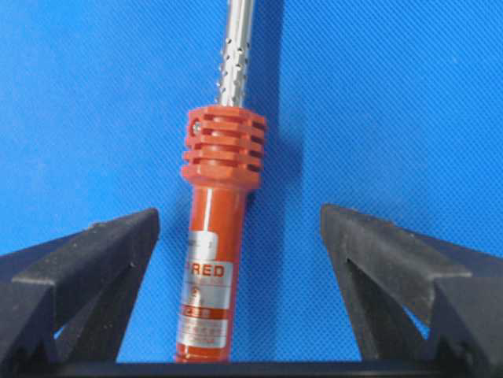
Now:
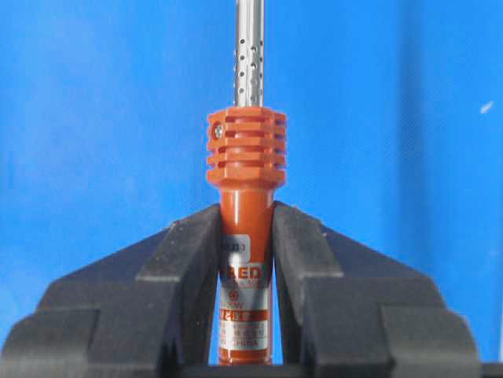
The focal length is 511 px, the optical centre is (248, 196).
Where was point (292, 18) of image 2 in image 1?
out of view
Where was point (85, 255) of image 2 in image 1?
out of view
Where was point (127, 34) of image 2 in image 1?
out of view
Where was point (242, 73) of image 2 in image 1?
moved
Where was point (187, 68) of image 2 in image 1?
out of view
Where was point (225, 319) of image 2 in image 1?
moved
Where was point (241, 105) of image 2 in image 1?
moved
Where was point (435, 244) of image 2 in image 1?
[483, 245]
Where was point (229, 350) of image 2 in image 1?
moved
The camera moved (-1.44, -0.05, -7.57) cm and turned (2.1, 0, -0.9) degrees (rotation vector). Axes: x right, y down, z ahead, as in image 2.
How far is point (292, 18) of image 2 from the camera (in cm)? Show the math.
Match in image 1: out of view, so can't triangulate
Depth ≈ 23.7 cm
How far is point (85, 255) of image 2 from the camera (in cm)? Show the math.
Match in image 1: out of view, so can't triangulate
Depth ≈ 24.6 cm
